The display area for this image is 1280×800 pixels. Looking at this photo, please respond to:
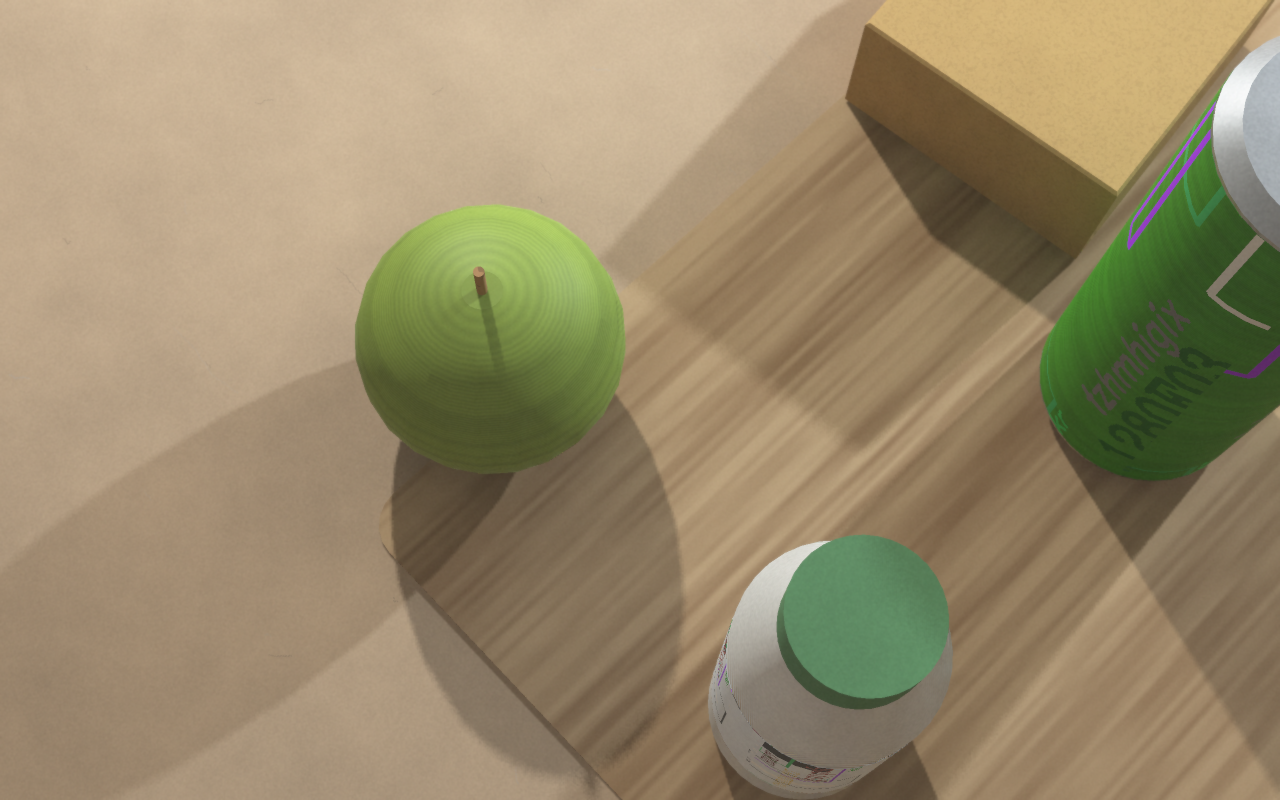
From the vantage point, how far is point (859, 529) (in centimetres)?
40.3

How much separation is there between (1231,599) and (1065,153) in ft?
0.39

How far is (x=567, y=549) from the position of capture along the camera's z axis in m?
0.40

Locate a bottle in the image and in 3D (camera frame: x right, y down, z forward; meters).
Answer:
(830, 665), at (0.034, 0.047, 0.284)

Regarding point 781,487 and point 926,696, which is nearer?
point 926,696

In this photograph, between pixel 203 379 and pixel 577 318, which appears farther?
pixel 203 379

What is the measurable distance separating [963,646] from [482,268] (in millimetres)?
152

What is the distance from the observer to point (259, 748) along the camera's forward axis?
15.05 inches

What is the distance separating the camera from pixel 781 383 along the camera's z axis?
416 millimetres

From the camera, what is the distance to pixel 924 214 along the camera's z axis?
17.04 inches

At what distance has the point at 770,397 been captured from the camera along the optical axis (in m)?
0.41

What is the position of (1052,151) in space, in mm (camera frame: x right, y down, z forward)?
(103, -62, 397)

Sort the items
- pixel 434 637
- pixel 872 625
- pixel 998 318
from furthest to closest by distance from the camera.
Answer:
pixel 998 318
pixel 434 637
pixel 872 625

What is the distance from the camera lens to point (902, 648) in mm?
286

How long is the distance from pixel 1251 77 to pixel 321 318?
0.776 ft

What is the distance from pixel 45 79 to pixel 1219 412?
1.051 ft

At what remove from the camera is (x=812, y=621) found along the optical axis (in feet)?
0.94

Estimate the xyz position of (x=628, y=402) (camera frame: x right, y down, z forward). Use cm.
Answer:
(-0.3, 0.1, 41.3)
